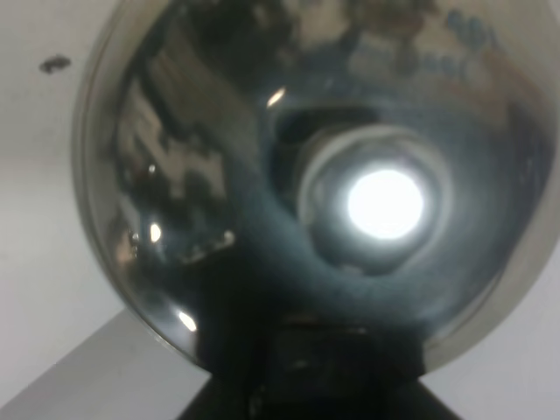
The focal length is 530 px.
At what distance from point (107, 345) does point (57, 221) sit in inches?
7.36

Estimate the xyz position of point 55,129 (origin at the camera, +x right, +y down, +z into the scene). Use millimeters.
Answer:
(-95, -34, 225)

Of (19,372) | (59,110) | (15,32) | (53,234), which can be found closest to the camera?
(15,32)

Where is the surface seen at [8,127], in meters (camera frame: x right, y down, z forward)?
(-0.107, -0.033, 0.211)

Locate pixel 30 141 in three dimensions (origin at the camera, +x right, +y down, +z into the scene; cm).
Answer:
(-10.4, -2.9, 22.3)

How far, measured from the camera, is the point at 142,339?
16.99 inches

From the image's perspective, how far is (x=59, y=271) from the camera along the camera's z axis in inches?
12.50

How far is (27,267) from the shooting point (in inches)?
11.62

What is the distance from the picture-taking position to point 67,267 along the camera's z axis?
0.319 metres

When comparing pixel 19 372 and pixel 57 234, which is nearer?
pixel 57 234

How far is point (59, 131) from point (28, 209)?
5.2 cm

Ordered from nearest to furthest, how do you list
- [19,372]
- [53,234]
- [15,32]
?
1. [15,32]
2. [53,234]
3. [19,372]

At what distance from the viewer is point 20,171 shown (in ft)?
0.766

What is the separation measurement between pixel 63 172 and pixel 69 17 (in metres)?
0.084

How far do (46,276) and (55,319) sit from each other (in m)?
0.066

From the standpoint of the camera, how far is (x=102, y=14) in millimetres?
193

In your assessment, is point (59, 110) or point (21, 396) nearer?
point (59, 110)

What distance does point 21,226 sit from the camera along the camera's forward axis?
0.865 feet

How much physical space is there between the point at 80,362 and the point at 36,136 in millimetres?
268

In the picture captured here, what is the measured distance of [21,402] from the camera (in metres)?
0.441

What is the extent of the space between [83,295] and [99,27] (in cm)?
21.5

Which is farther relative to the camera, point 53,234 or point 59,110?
point 53,234

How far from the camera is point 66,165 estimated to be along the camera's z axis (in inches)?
9.71
